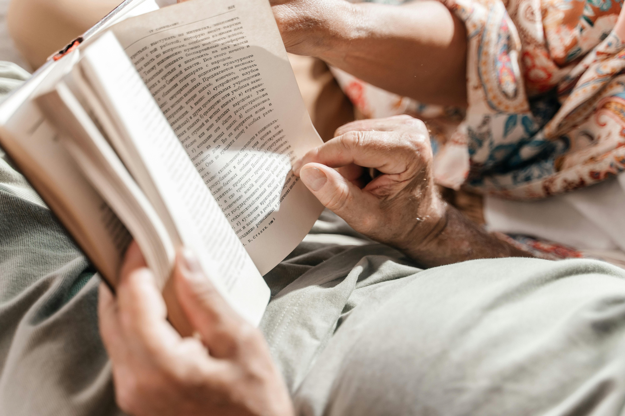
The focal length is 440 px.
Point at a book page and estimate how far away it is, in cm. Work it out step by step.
Position in the image: (171, 178)
Opposite edges: (91, 45), (259, 320)
Span in pixels = √((259 - 91)² + (320 - 45)²) = 322 px
Actual span ≈ 19.0 cm
Distance = focal length × actual span / span in pixels = 440 × 19.0 / 322 = 26.0 cm
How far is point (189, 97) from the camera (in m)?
0.315
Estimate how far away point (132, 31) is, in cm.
28.2
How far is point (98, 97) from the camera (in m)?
0.235
